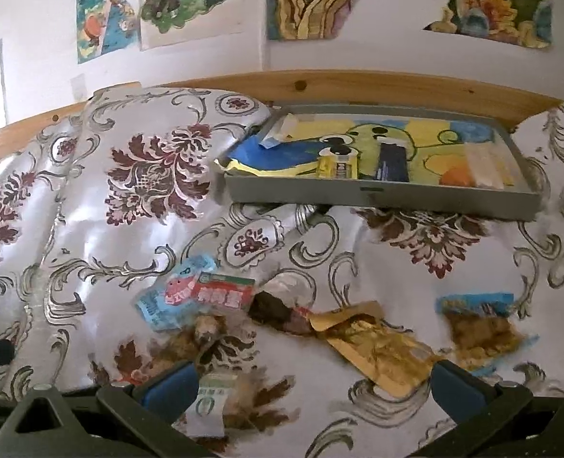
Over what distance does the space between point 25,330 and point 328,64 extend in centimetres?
62.3

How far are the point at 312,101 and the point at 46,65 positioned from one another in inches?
33.83

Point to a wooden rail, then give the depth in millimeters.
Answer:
(358, 84), 557 millimeters

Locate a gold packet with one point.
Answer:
(377,351)

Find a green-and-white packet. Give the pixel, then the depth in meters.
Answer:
(209, 404), 0.199 meters

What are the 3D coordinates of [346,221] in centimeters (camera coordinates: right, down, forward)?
(6.5, -0.8, 36.1)

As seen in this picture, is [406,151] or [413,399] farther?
[406,151]

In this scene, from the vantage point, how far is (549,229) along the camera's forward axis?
0.305 meters

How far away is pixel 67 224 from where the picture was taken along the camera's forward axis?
34.9 cm

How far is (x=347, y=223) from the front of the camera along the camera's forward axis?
0.358 metres

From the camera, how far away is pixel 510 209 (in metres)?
0.320

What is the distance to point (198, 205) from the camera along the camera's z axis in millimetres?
446

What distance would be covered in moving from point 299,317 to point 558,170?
0.353 m

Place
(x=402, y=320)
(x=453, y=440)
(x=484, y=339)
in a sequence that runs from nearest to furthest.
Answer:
(x=453, y=440)
(x=484, y=339)
(x=402, y=320)

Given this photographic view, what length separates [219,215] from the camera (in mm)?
439

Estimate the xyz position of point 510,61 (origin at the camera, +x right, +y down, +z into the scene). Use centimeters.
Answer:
(39.2, -31.7, 49.7)

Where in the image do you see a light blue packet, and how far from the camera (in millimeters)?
[171,298], 321 millimeters

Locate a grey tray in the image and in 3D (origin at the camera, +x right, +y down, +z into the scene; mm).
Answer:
(373, 197), at (95, -34, 366)

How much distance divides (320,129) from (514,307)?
1.319 feet

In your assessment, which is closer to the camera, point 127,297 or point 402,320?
point 402,320

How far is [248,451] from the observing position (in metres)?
0.179

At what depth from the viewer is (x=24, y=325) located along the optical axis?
0.851ft

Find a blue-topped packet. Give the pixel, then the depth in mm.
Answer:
(482, 322), 252 mm
